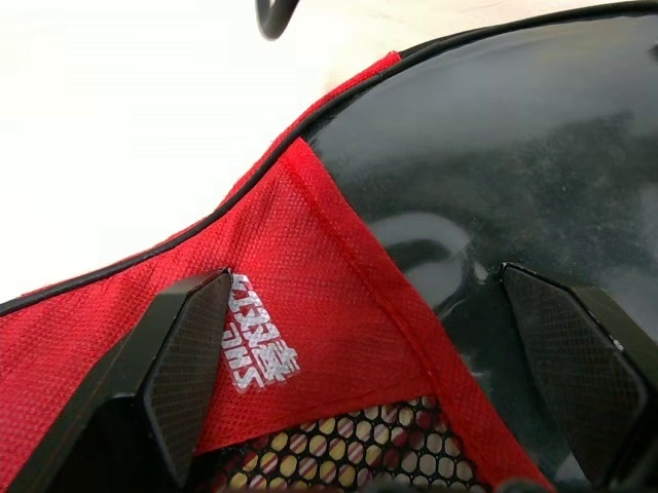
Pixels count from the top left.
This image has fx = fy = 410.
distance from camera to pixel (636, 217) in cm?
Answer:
about 11.1cm
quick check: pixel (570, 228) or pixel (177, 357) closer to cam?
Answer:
pixel (177, 357)
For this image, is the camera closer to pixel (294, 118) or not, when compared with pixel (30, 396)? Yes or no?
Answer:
no
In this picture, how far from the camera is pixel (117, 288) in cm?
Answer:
about 10.1cm
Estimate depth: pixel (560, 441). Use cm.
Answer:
about 9.0cm
